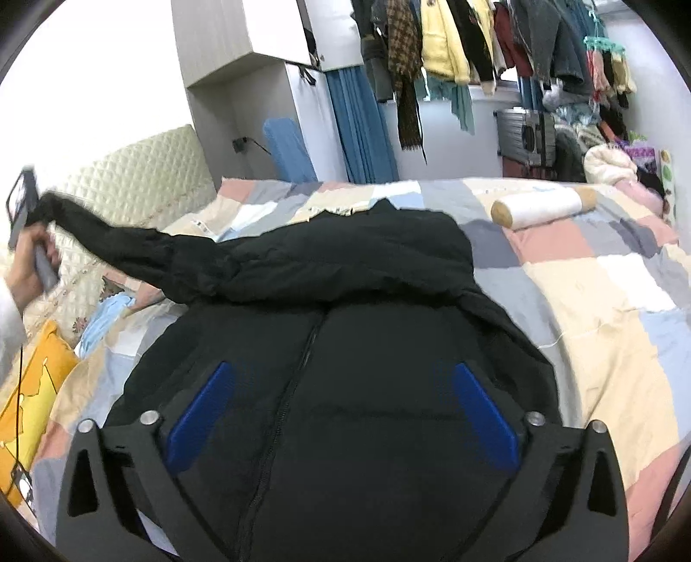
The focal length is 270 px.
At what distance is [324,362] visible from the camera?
27.4 centimetres

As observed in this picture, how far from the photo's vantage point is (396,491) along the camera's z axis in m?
0.149

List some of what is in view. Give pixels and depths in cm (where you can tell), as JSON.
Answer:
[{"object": "rolled bolster", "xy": [544, 208], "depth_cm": 47.3}, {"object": "light blue cloth", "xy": [104, 320]}, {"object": "sleeve", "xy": [143, 251]}, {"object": "yellow pillow", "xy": [30, 389]}, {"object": "cabinet", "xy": [258, 62]}, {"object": "quilted cream headboard", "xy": [143, 182], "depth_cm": 83.9}]

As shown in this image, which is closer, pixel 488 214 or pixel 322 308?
pixel 322 308

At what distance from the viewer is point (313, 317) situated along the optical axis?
14.11 inches

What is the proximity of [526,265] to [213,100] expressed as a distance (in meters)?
1.716

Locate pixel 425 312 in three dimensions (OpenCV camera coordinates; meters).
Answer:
(0.104, 0.034, 0.318)

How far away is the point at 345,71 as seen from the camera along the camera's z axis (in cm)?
165.3

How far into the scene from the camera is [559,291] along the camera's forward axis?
322mm

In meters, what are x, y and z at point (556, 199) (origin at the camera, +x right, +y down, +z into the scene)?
(0.542, -0.216, 0.478)

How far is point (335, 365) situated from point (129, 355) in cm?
46.3

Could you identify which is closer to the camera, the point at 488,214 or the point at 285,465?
the point at 285,465

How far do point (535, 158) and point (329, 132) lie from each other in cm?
154.9

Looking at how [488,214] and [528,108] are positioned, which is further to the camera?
[528,108]

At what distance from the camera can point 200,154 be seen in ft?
3.750

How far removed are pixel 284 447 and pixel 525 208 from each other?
24.36 inches

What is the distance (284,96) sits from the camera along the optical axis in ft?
4.109

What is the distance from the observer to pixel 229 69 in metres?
0.958
